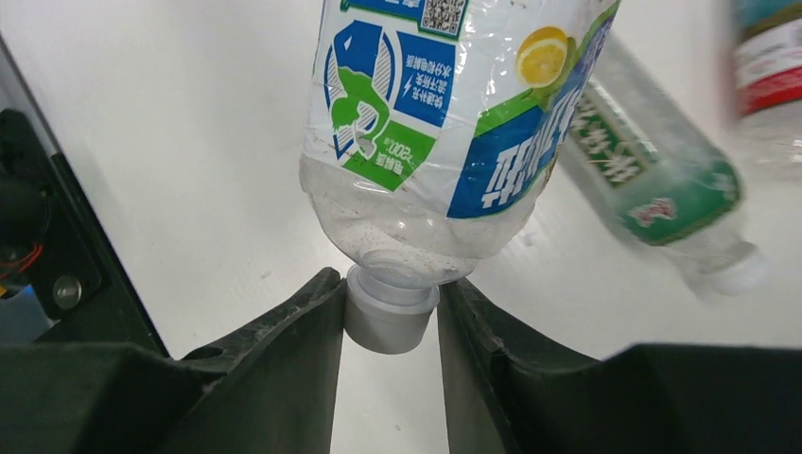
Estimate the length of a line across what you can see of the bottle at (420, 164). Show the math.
Physical size ≈ 6.0 cm
Opposite edges: (304, 148), (544, 183)
Apparent size = √((544 − 304)² + (183 − 148)²) = 243 px
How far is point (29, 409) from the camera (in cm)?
3.1
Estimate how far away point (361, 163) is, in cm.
9.5
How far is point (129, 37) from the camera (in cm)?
36.8
